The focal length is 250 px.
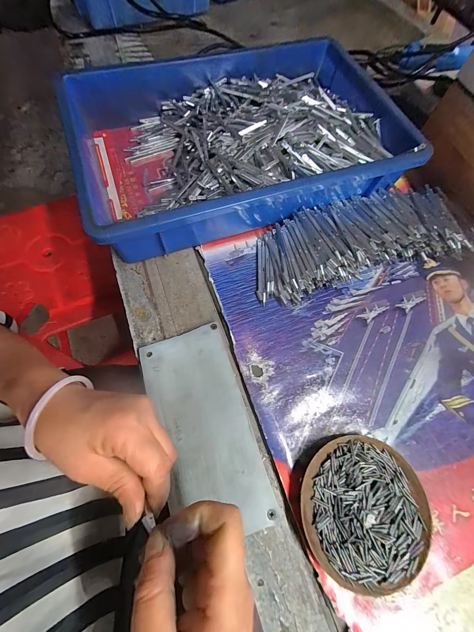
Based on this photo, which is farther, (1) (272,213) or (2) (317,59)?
(2) (317,59)

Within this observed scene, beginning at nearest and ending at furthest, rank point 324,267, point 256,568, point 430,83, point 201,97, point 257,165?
point 256,568 < point 324,267 < point 257,165 < point 201,97 < point 430,83

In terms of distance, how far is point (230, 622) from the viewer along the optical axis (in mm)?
125

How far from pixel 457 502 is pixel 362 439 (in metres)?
0.110

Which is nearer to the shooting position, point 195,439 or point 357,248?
point 195,439

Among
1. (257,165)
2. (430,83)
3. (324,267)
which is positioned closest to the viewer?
(324,267)

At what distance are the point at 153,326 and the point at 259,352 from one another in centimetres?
12.9

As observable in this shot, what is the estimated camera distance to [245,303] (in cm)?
31.5

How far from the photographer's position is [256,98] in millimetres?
370

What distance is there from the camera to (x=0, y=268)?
49.1 cm

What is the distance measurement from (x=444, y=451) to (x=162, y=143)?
0.543m

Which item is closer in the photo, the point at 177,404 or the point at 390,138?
the point at 177,404

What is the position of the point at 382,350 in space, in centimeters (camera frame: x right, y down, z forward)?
(17.5, 4.1, 30.3)

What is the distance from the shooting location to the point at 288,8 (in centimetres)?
57.1

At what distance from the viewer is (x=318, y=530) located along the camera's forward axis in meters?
0.224

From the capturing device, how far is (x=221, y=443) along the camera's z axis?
0.251 m

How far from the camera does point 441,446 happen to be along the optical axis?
10.50 inches

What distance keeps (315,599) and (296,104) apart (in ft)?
1.881

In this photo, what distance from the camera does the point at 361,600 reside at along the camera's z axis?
8.51 inches

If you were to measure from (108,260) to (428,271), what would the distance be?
551mm

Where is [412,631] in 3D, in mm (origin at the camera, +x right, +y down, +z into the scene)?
(146, 262, 209)

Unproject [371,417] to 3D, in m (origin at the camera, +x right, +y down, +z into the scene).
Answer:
(0.147, 0.110, 0.274)

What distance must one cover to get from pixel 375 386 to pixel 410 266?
18.1cm
